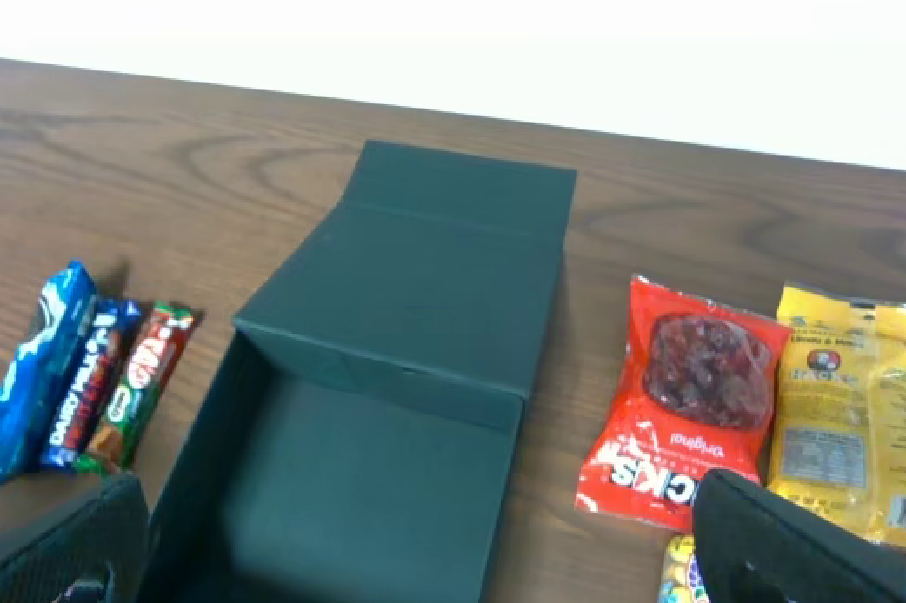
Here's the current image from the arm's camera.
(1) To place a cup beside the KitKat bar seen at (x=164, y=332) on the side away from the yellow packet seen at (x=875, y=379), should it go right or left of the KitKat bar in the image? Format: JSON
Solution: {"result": "left"}
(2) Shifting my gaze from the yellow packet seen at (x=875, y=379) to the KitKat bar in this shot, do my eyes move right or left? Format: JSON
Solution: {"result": "left"}
